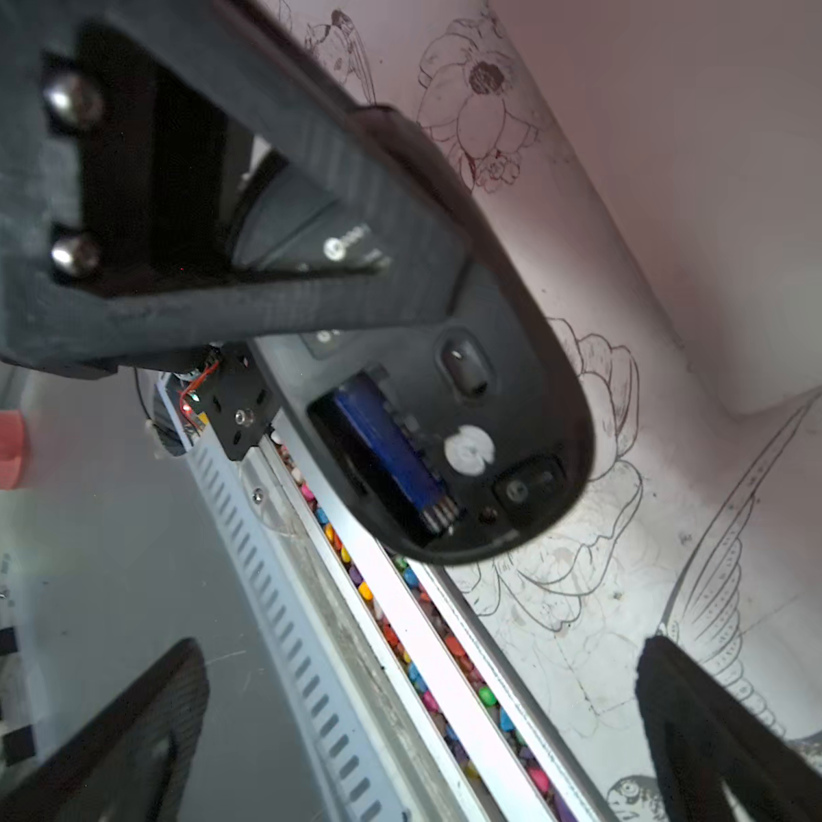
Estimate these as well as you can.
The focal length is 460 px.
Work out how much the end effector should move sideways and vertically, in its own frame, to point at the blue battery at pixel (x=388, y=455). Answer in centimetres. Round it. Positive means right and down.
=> [-1, -3]
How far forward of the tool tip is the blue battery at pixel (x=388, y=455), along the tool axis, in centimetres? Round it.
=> 2
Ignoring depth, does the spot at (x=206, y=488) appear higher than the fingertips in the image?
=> yes
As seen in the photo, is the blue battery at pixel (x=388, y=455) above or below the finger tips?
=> above
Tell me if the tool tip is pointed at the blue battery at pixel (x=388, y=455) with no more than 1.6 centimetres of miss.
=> no
